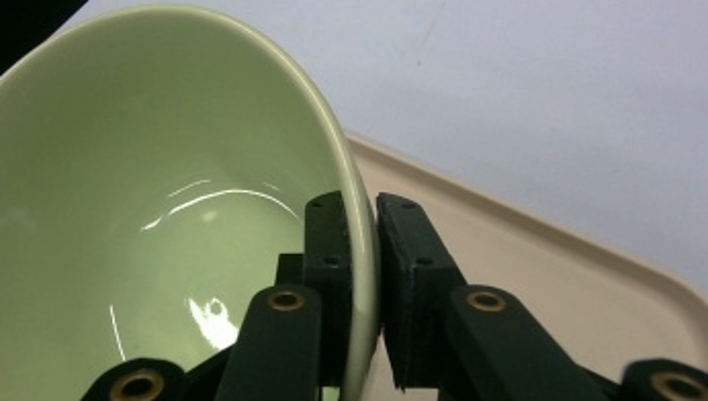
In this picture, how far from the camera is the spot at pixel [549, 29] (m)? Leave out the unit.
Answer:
0.276
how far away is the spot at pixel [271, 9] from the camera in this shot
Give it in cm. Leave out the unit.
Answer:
35.7
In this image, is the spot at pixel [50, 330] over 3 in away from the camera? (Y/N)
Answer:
Y
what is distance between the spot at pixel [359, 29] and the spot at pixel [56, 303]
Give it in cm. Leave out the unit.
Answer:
25.3
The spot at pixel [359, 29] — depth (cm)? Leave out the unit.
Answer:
31.7
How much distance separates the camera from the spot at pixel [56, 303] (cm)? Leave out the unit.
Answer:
16.1
